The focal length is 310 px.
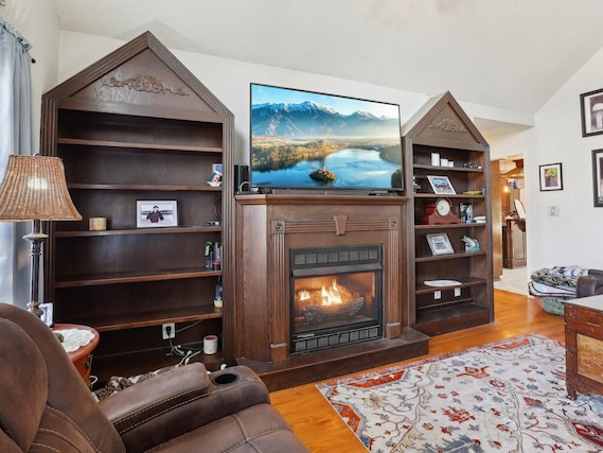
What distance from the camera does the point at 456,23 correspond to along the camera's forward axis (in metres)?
2.94

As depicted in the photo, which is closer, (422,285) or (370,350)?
(370,350)

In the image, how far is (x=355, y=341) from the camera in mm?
2672

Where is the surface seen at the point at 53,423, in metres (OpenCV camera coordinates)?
(-0.57, 0.45, 0.72)

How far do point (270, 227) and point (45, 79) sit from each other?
5.92ft

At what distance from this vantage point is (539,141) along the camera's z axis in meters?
4.46

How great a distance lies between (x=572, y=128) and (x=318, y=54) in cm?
366

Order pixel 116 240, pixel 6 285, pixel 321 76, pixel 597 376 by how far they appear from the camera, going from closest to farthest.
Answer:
pixel 6 285 < pixel 597 376 < pixel 116 240 < pixel 321 76

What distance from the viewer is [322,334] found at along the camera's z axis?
8.44 ft

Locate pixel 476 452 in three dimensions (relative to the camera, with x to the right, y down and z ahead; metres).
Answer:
(0.90, 1.16, 1.58)

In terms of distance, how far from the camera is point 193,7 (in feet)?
7.90

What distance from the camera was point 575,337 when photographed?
1.95 metres

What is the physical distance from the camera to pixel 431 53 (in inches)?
125

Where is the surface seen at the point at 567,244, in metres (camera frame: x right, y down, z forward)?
(3.62, 0.25, 4.14)

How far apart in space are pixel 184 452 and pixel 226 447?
13 cm

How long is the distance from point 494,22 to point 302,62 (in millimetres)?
1936

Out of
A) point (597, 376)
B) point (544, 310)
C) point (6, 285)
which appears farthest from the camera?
point (544, 310)

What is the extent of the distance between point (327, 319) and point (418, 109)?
8.64 ft

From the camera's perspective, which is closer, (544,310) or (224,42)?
(224,42)

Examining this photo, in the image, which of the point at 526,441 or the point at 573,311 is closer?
the point at 526,441

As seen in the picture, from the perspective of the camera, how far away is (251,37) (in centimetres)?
267

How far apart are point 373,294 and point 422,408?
1011 millimetres

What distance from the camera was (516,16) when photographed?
9.85 ft
